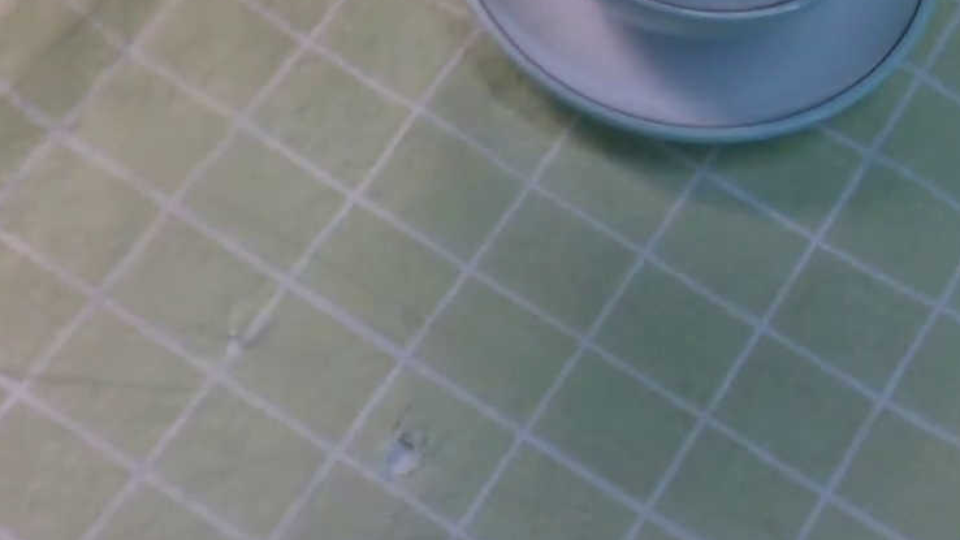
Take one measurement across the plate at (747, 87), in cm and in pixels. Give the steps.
Physical size ≈ 14.6 cm
Edge pixels: (498, 41), (913, 41)
Apparent size = 913 - 498 = 415 px
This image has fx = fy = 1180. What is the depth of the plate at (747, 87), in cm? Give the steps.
Distance = focal length * physical size / apparent size = 1180 * 14.6 / 415 = 41.5 cm
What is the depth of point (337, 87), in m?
0.421
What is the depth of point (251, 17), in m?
0.426
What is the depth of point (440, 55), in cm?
42.7
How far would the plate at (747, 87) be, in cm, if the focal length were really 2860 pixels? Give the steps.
Distance = focal length * physical size / apparent size = 2860 * 14.6 / 415 = 100.6 cm
